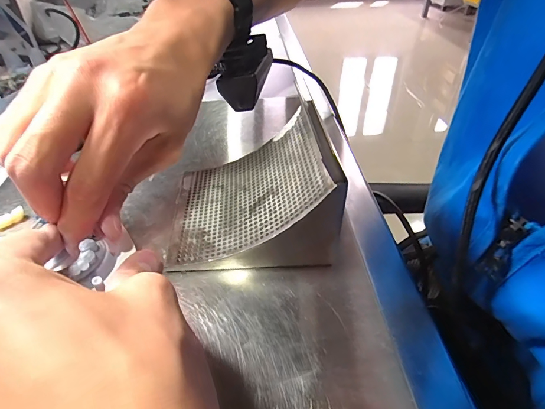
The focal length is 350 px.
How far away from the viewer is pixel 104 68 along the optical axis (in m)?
0.160

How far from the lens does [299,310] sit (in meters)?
0.184

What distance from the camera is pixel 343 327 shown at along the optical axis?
0.177 m

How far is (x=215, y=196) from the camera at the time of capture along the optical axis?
0.790 ft

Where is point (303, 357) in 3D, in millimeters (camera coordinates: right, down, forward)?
(15, 72, 164)

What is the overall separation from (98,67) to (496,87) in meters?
0.229

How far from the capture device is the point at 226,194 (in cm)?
23.9

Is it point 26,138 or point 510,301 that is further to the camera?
point 510,301

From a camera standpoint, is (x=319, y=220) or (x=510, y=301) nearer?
(x=319, y=220)

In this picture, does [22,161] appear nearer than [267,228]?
Yes

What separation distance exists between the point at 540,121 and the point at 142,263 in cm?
20.2

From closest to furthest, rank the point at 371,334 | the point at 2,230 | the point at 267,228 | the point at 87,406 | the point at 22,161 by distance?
the point at 87,406
the point at 22,161
the point at 371,334
the point at 267,228
the point at 2,230

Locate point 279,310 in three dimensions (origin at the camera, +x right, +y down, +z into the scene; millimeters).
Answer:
(4, 55, 184)

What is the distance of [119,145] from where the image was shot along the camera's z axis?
16.5cm

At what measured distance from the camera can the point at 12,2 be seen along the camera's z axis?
1.754 ft

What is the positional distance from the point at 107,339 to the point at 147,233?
0.132 metres

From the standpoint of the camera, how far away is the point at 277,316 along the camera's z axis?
18.1 cm

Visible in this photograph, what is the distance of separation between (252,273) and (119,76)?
0.122 meters

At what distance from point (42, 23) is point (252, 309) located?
638mm

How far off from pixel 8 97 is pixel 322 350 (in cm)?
42.9

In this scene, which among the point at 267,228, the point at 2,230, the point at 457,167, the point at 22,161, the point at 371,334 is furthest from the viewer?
the point at 457,167

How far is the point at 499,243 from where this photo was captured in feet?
0.630

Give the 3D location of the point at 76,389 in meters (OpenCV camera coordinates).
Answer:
(-0.050, 0.048, 0.088)
